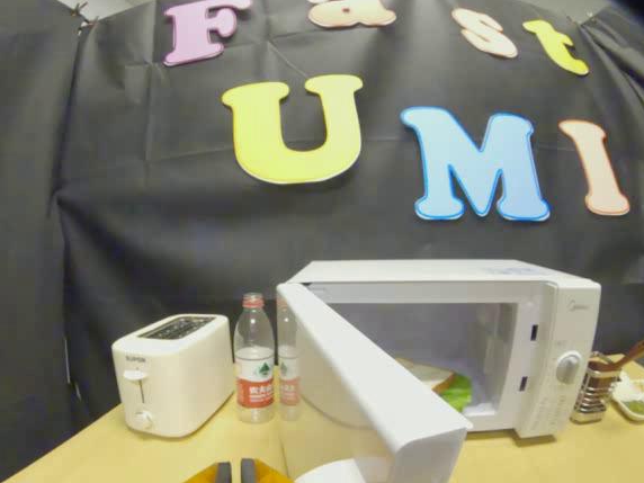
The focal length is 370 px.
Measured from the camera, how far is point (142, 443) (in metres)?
0.421

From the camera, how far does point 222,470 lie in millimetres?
111

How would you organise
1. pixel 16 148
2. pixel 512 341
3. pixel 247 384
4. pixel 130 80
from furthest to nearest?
1. pixel 130 80
2. pixel 16 148
3. pixel 247 384
4. pixel 512 341

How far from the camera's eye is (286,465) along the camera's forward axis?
0.386 m

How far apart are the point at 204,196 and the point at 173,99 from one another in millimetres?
361

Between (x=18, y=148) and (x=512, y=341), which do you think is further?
(x=18, y=148)

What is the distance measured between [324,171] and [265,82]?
1.108 feet

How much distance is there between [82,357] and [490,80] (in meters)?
1.476

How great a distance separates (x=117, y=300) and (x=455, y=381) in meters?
0.806

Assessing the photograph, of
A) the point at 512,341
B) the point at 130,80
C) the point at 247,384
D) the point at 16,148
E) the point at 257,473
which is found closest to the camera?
the point at 257,473

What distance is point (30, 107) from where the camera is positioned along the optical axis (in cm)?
71.6

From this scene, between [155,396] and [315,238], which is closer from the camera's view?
[155,396]

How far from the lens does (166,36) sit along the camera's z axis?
92.7 cm

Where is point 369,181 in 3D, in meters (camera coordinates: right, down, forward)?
(0.117, -0.161, 0.841)

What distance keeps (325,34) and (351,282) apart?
881 millimetres

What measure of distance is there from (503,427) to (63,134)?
1.314 metres

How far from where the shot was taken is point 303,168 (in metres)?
0.833

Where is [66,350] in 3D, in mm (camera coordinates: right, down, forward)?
(-716, 336, 788)

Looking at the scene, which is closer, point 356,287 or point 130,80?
point 356,287

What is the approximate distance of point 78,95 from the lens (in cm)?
86.8

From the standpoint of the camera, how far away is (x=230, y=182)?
82.8cm

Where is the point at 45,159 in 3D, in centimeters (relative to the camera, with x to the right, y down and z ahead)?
(-73.2, -30.4, 76.3)

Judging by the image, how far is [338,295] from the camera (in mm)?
457
